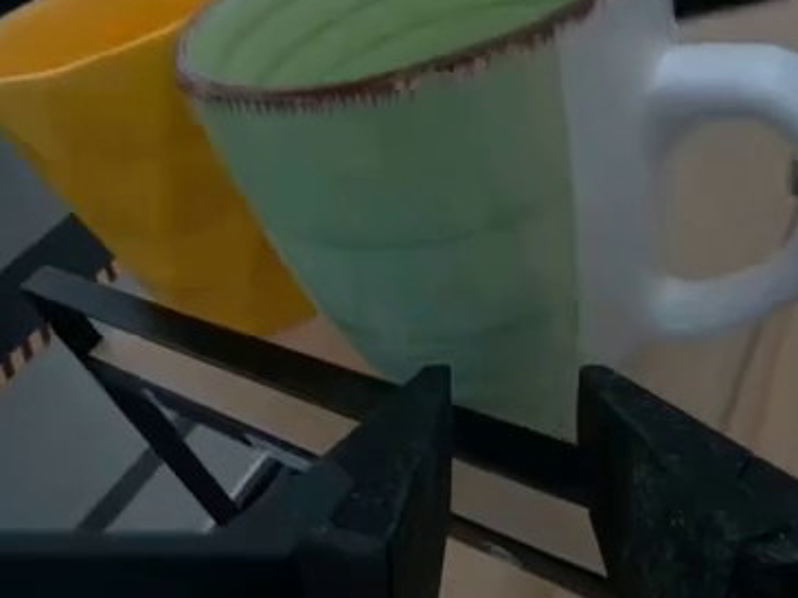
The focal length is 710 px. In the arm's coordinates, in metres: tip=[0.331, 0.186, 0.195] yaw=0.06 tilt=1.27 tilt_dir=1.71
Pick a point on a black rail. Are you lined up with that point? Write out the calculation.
Black rail: pixel (194, 353)
Where the gripper would land if lowered straight down: below the picture
Gap right in the picture ≈ -0.081 m
Gap up in the picture ≈ 0.048 m
Picture right, in the arm's axes = (cos(yaw), sin(yaw)) = (cos(0.06), sin(0.06)) = (0.998, 0.060)
Picture up, in the arm's axes = (-sin(yaw), cos(yaw)) = (-0.060, 0.998)
Move = gap right * picture right + gap up * picture up = -0.081 * (0.998, 0.060) + 0.048 * (-0.060, 0.998) = (-0.084, 0.043) m
Target = tip + move = (0.331, 0.186) + (-0.084, 0.043) = (0.247, 0.229) m
Length of the move = sqrt((-0.084)^2 + 0.043^2) = 0.094 m
Lined up (within 0.02 m)? 0.094 >= 0.02, so no
